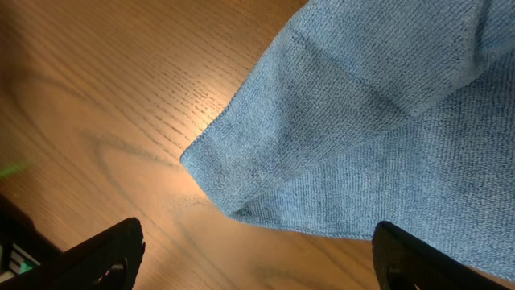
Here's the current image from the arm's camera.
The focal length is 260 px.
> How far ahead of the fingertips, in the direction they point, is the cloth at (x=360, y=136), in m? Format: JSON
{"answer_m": 0.070}
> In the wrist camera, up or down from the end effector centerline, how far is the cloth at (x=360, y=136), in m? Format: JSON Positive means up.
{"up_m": 0.011}
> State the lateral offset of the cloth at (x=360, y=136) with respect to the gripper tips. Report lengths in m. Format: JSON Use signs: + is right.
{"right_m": 0.061}
